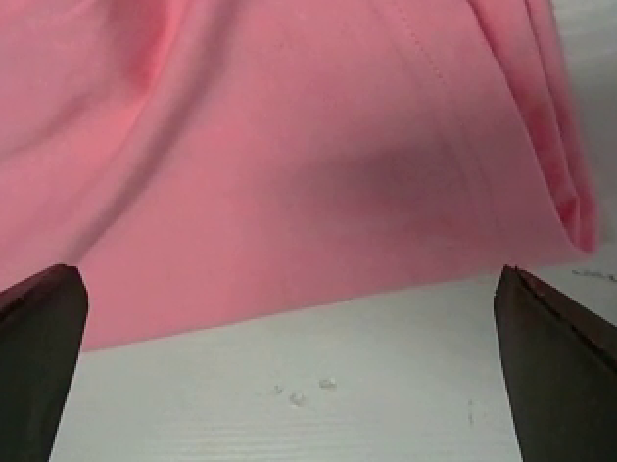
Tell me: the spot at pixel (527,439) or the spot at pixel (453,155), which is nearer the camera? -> the spot at pixel (527,439)
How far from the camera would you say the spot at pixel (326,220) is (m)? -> ~0.233 meters
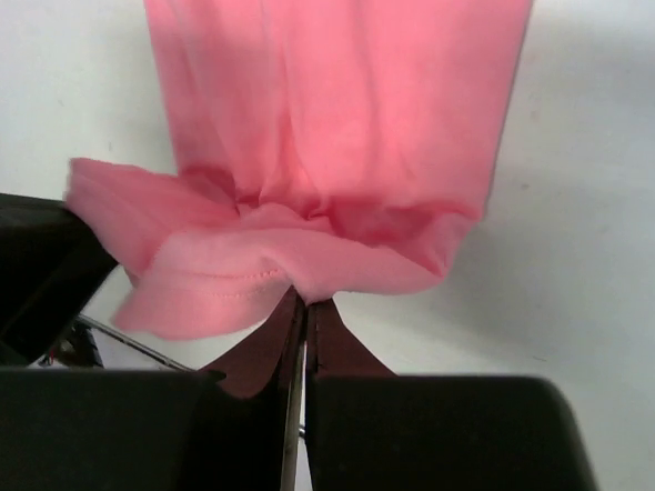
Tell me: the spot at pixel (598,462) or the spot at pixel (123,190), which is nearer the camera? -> the spot at pixel (123,190)
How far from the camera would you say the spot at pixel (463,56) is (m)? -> ~0.174 meters
